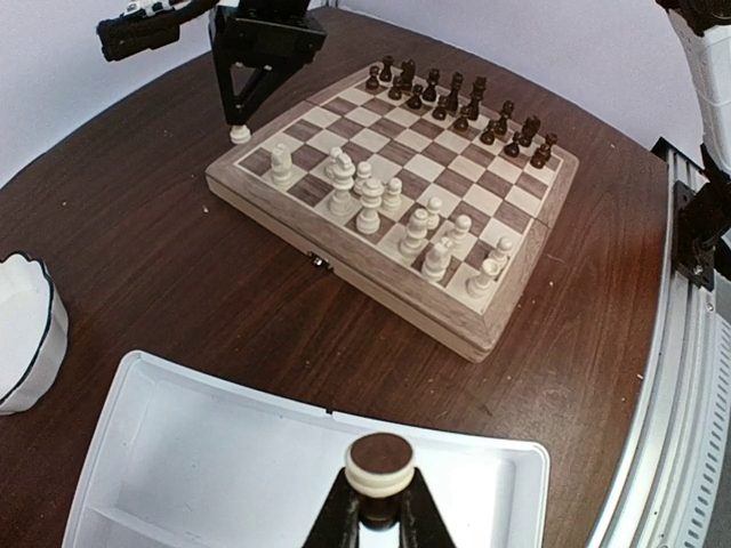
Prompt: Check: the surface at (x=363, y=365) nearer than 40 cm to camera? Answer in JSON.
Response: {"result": true}

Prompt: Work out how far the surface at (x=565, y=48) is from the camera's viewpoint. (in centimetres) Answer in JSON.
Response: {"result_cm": 50.5}

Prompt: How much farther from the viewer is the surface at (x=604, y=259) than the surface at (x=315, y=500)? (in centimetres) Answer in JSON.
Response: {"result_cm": 13.5}

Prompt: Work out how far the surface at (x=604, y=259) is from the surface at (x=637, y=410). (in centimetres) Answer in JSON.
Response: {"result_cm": 15.6}

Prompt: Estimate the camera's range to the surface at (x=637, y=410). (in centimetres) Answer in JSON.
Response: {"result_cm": 26.3}

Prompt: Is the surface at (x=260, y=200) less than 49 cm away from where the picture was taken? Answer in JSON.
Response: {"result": true}

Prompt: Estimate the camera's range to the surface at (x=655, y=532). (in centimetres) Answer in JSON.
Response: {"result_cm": 20.5}

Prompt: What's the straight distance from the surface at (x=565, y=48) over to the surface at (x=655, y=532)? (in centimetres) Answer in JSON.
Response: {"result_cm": 66.8}

